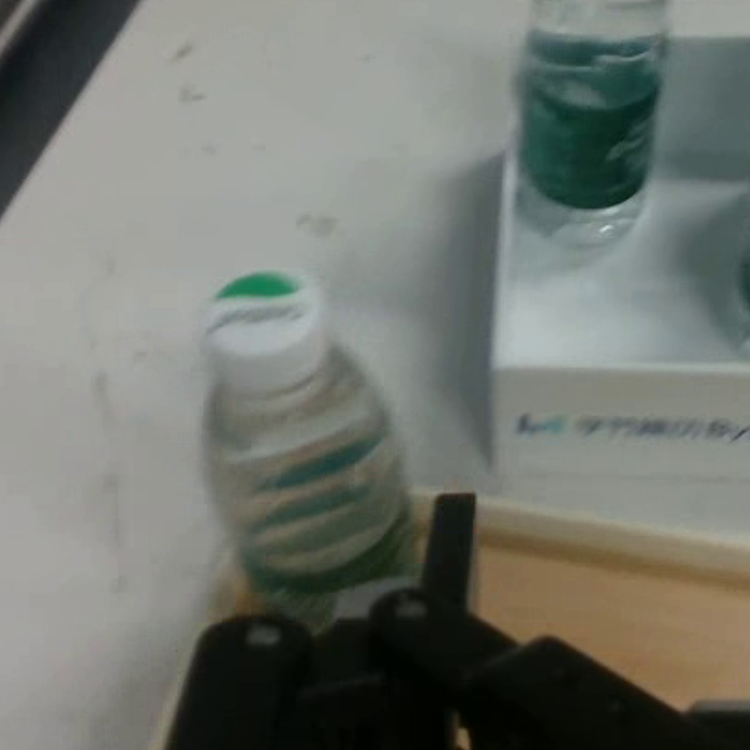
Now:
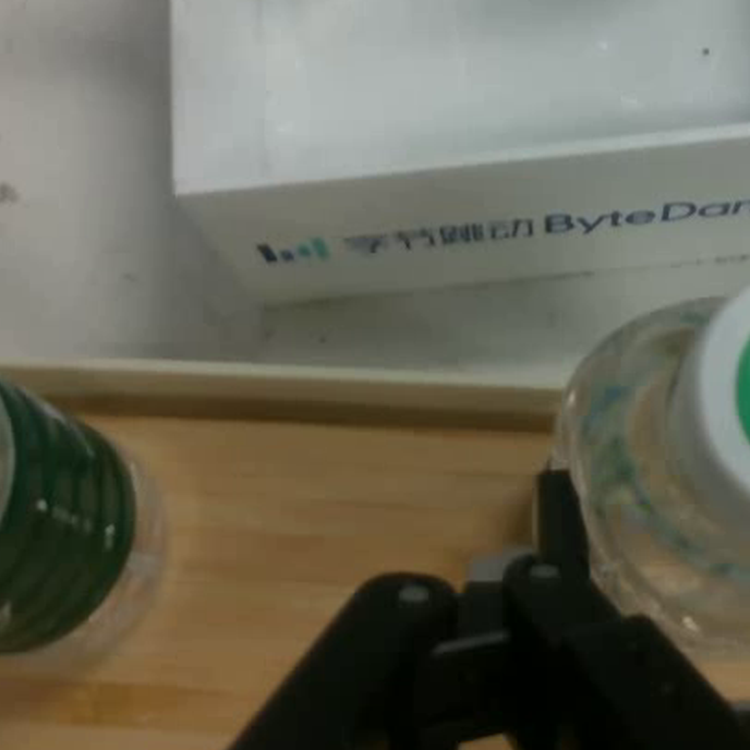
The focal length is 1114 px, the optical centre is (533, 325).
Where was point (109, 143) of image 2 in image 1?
[402, 358]
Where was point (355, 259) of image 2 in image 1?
[576, 439]
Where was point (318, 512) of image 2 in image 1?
[526, 614]
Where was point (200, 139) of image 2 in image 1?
[506, 339]
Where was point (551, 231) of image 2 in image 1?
[710, 435]
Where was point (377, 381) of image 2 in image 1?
[583, 521]
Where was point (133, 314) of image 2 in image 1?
[406, 468]
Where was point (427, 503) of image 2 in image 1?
[604, 618]
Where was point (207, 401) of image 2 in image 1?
hidden
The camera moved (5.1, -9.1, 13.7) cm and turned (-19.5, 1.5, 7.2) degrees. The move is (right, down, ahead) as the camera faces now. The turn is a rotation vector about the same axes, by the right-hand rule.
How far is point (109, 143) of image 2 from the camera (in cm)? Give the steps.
In image 1: (402, 358)
Lens distortion: small
Corrected for the turn = (402, 358) rotated by (19.5, -1.5, -7.2) degrees = (346, -13)
Disparity in x = 346 - 109 = 237 px
Pixels from centre = 346 - 533 = -187 px
Depth = (focal length × move right - pixels from centre × move ahead) / disparity = (1114 × 5.1 - (-187) × 13.7) / 237 = (5681.4 - (-2561.9)) / 237 = 8243.3 / 237 = 34.8 cm
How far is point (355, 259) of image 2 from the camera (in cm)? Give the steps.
In image 1: (576, 439)
Lens distortion: small
Corrected for the turn = (576, 439) rotated by (19.5, -1.5, -7.2) degrees = (537, 51)
Disparity in y = 51 - 259 = -208 px
Pixels from centre = 51 - 325 = -274 px
Depth = (focal length × move down - pixels from centre × move ahead) / disparity = (1114 × (-9.1) - (-274) × 13.7) / (-208) = (-10137.4 - (-3753.8)) / (-208) = -6383.6 / (-208) = 30.7 cm
